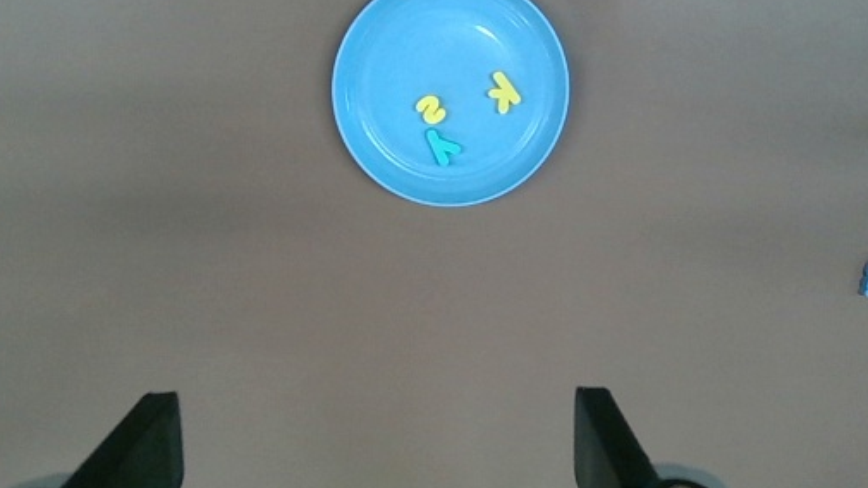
**Question:** hand lined up w/ the blue plate @ 385,152 to within 0.05 m? True or false?
**Answer:** True.

**Question:** How far does the hand need to go straight ahead to be even with the blue plate @ 385,152, in m?
**Answer:** 0.42

